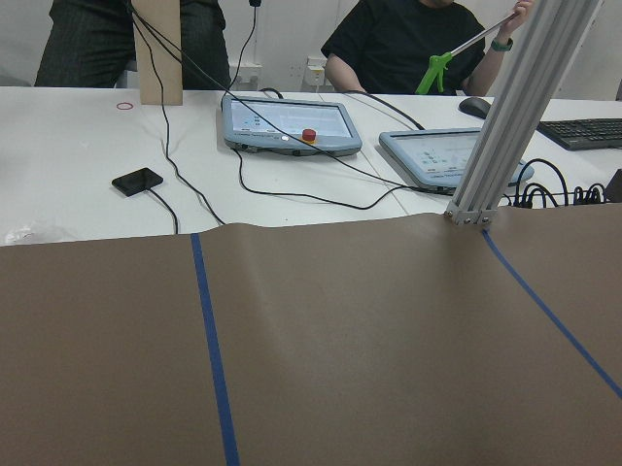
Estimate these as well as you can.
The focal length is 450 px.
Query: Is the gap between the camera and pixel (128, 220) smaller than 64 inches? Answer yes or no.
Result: yes
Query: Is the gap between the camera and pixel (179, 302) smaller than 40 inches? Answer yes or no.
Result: yes
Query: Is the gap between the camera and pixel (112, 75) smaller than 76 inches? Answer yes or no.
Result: yes
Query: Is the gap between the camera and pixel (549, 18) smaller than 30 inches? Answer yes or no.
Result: yes
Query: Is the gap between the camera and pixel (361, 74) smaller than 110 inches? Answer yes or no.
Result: yes
